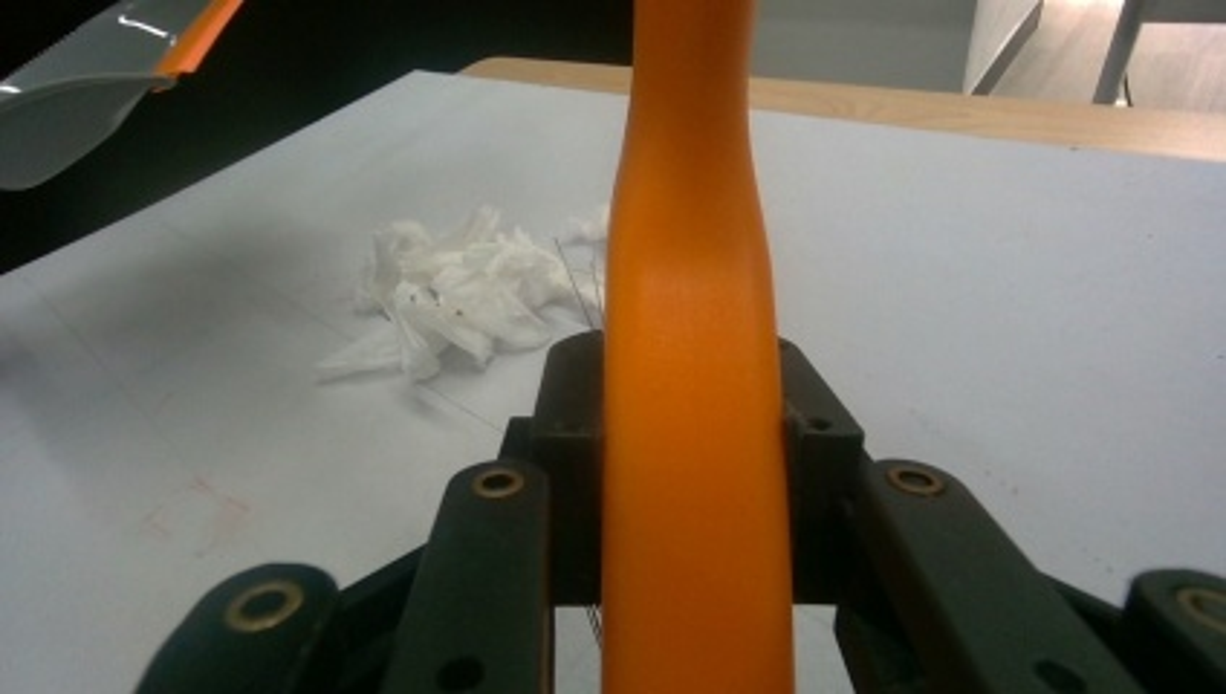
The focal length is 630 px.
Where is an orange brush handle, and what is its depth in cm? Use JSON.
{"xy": [695, 484], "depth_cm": 7.3}
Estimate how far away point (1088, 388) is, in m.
0.220
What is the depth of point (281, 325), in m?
0.351
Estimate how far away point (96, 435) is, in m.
0.310
